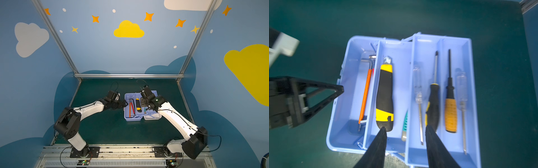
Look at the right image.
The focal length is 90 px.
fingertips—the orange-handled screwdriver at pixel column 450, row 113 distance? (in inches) From the fingertips, the distance to the orange-handled screwdriver at pixel column 450, row 113 comes to 4.7in.
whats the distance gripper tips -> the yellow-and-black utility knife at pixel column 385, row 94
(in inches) The yellow-and-black utility knife at pixel column 385, row 94 is located 5.1in from the end effector's fingertips.
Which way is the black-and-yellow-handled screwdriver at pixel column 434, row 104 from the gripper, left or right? To bring the tool in line with the black-and-yellow-handled screwdriver at pixel column 434, row 104, nudge it right.
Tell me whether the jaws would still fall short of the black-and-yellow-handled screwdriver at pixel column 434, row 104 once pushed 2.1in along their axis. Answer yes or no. yes
